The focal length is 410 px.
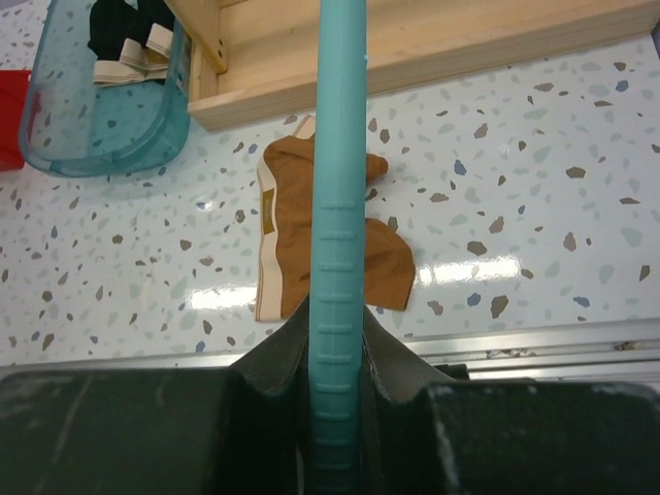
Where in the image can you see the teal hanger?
[340,155]

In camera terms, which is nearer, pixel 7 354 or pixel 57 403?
pixel 57 403

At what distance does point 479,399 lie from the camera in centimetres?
3.3

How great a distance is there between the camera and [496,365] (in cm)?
41.6

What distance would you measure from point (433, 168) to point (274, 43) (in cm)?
31.3

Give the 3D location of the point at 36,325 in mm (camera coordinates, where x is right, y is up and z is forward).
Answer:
(-436, -104, 579)

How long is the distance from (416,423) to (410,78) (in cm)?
53.7

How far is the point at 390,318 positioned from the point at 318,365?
0.380 m

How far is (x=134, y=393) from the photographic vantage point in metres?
0.034

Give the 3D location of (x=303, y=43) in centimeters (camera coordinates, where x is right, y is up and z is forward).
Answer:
(-5.0, 30.2, 58.0)

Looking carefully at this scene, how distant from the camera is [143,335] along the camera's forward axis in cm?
53.0

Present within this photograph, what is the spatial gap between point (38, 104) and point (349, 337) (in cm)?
86.5

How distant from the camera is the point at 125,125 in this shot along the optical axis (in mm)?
638

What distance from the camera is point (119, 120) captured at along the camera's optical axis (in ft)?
2.116

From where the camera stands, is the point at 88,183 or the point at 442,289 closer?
the point at 442,289

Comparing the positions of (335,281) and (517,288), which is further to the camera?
(517,288)

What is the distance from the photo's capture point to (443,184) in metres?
0.479

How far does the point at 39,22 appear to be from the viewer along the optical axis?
76.9cm
